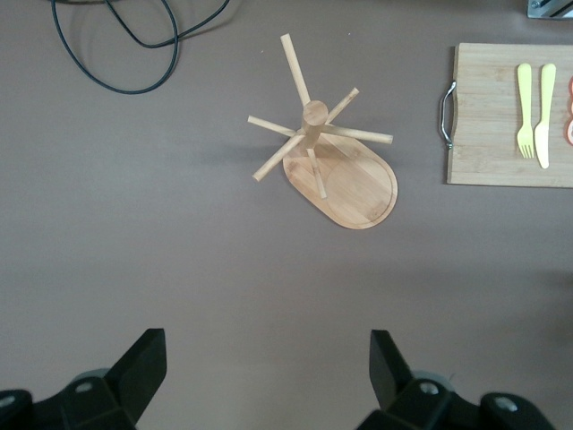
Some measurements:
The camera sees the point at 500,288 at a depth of 62.8 centimeters.
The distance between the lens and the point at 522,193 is 61.6 centimeters.
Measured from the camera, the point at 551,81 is 57.9 centimeters away.
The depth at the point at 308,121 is 33.6 centimeters.
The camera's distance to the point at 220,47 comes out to 61.1 centimeters.
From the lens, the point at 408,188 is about 62.0 centimeters away.
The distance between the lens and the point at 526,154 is 59.3 centimeters.
